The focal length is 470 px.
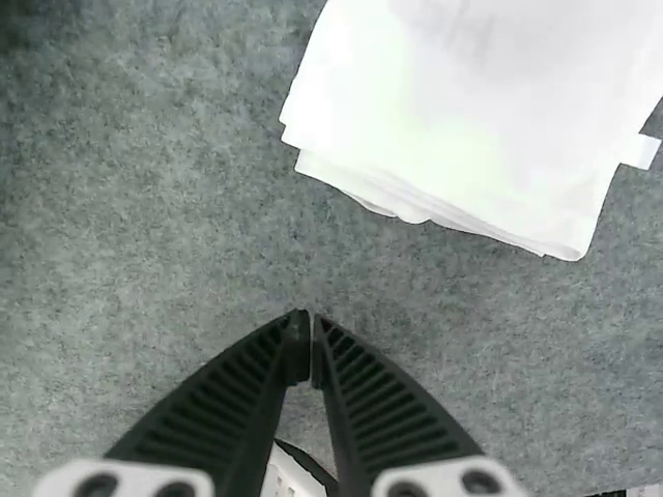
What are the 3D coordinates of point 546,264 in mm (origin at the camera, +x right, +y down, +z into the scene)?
(108, 8, 248)

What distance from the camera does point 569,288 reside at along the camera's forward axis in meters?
0.252

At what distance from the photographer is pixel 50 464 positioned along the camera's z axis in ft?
0.916

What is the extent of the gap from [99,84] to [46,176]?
2.09 inches

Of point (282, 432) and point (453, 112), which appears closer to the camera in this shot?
point (453, 112)

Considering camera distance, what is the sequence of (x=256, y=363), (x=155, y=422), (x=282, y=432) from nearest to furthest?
(x=155, y=422) < (x=256, y=363) < (x=282, y=432)

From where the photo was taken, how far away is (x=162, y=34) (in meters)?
0.209

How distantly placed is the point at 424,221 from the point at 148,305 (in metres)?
0.150

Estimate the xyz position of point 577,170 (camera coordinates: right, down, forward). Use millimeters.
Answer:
(106, -35, 211)

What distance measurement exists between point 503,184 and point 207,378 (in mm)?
159

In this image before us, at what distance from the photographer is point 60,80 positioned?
213 mm

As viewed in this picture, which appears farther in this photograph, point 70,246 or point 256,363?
point 70,246

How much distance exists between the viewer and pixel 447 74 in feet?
0.701

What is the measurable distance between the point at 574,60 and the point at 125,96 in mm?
206

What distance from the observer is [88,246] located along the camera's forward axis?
0.238m

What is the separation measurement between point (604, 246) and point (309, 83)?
173 millimetres

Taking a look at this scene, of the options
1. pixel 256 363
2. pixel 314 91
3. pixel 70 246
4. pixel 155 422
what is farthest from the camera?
pixel 70 246

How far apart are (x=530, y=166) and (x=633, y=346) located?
13.3cm

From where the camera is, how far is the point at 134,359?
0.258 m

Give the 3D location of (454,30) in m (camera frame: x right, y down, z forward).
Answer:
(0.051, -0.099, 0.211)

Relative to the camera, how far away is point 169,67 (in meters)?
0.213

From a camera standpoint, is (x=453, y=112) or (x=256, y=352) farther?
(x=453, y=112)

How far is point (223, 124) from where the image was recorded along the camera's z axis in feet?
0.725
